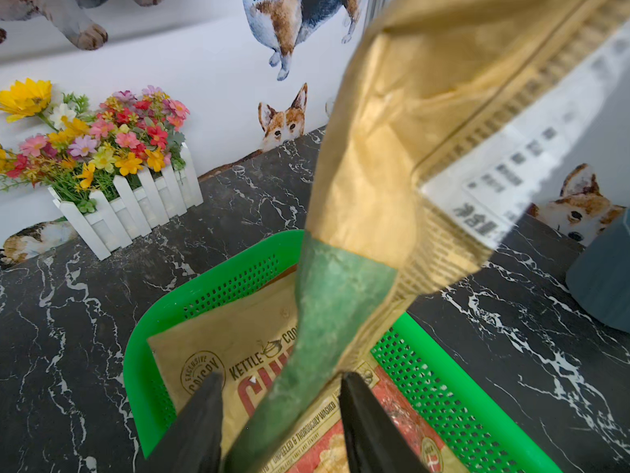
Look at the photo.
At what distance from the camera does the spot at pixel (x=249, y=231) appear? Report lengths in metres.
0.485m
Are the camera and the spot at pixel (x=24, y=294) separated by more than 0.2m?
yes
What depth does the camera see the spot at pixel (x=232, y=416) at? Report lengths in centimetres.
24.6cm
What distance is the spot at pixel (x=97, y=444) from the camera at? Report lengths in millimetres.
277mm
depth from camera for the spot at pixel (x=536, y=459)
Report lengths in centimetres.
23.9cm
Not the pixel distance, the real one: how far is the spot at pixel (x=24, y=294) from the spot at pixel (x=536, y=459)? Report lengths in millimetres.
636mm
